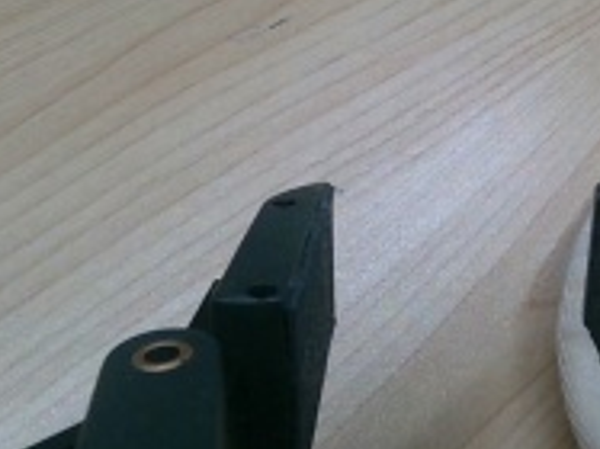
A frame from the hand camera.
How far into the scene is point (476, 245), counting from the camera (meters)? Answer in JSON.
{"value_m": 0.159}
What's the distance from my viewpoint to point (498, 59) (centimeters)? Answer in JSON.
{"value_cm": 19.1}
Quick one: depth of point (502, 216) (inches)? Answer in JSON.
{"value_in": 6.4}
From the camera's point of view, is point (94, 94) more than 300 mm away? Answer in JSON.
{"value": false}
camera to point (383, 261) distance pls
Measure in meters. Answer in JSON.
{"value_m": 0.158}
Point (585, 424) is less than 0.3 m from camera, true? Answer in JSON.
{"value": true}
